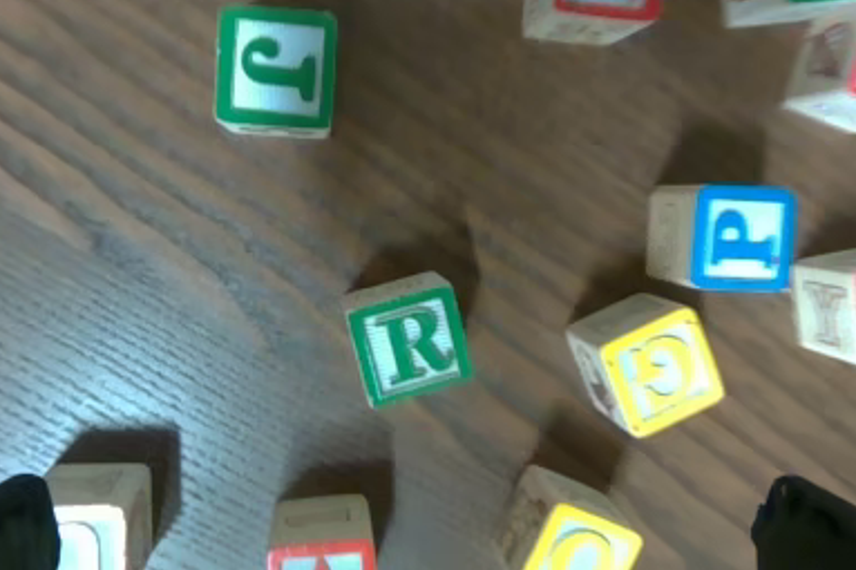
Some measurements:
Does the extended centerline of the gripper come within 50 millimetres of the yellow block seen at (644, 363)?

no

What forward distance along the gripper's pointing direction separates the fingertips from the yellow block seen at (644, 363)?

0.102 metres from the fingertips.

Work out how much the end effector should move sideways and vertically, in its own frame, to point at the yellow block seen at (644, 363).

It's 0.070 metres right and 0.044 metres down.

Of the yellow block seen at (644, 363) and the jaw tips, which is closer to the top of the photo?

The yellow block seen at (644, 363) is closer to the top edge than the jaw tips.

